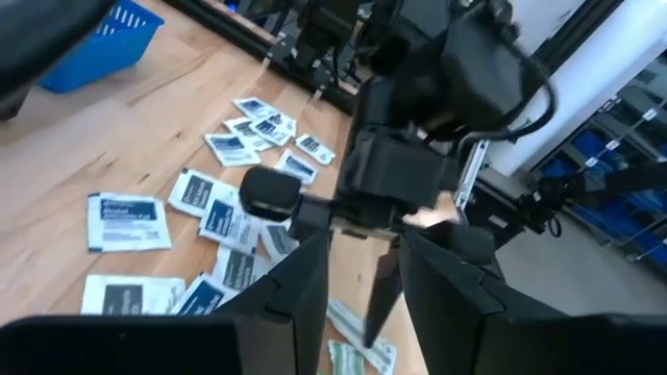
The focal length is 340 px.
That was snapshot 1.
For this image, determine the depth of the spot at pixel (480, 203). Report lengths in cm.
72.0 cm
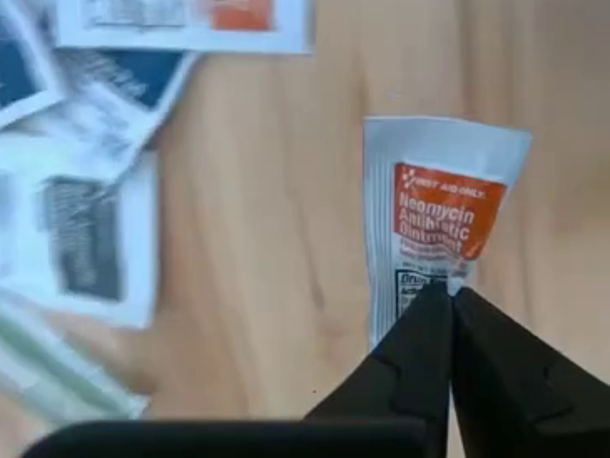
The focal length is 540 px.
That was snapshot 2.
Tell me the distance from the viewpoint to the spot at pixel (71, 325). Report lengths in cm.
18.1 cm
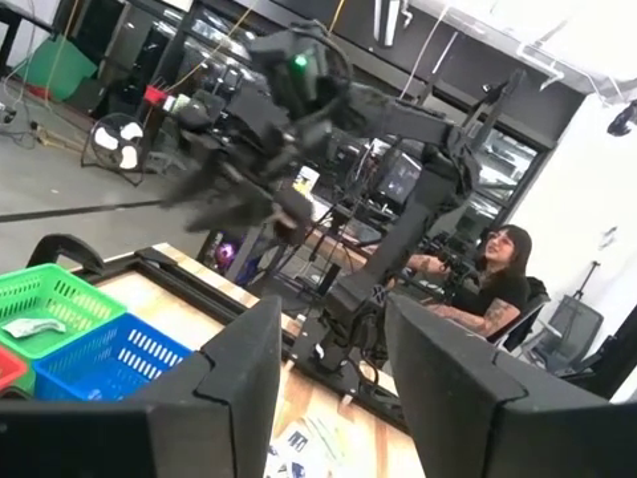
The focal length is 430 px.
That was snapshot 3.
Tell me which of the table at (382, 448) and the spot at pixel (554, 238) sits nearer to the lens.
the table at (382, 448)
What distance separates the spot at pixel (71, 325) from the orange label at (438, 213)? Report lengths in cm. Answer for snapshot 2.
12.8 cm
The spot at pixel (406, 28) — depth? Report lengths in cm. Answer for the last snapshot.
383.0 cm
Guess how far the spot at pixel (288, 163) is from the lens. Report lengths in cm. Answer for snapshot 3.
45.2 cm
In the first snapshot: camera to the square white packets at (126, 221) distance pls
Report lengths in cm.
24.2 cm
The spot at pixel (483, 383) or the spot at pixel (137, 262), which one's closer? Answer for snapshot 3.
the spot at pixel (483, 383)
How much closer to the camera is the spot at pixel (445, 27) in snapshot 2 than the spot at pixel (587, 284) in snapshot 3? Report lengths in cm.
338.8 cm
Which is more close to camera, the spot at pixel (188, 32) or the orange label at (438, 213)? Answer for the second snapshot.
the orange label at (438, 213)
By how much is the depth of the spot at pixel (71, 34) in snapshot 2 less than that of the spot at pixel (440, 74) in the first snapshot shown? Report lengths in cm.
3.7 cm
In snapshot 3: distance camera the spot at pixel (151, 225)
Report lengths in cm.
335.4 cm
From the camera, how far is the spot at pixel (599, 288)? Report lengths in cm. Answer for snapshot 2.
13.2 cm
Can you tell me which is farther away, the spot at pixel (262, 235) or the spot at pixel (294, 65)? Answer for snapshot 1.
the spot at pixel (294, 65)
